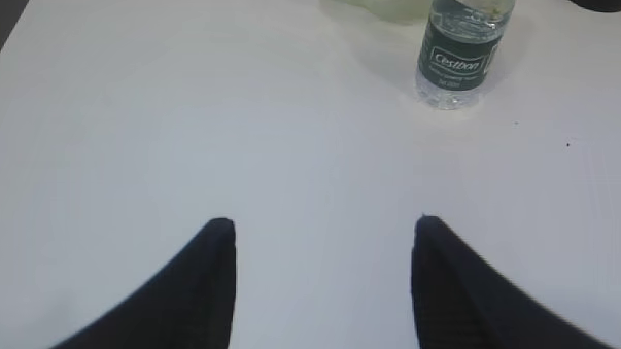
Centering the claw on the bottle seen at (466, 14) means moving it 4.3 inches right and 0.4 inches up.
The bottle seen at (466, 14) lies at roughly 15.0 inches from the camera.
